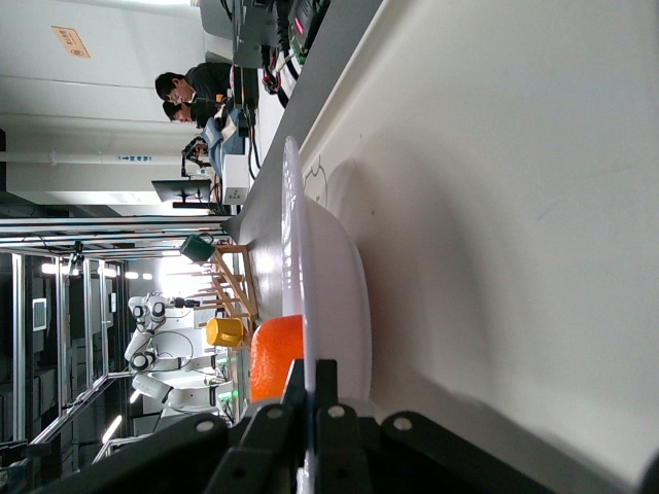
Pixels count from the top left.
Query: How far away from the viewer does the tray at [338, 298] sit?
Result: Approximately 6.7 in.
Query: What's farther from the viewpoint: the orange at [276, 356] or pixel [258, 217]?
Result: Pixel [258, 217].
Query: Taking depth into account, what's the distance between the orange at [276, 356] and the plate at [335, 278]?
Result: Approximately 2.1 in.
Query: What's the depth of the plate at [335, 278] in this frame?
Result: Approximately 6.9 in.
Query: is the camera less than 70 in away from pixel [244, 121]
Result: Yes.
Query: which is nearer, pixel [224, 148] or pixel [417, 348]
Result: Pixel [417, 348].
